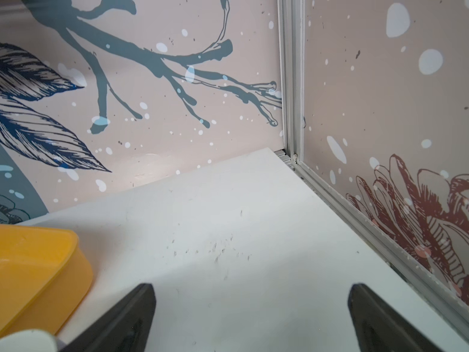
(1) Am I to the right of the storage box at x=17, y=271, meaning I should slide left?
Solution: yes
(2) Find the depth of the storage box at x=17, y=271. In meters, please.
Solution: 0.312 m
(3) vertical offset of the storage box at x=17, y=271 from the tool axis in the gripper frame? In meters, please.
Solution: down by 0.172 m
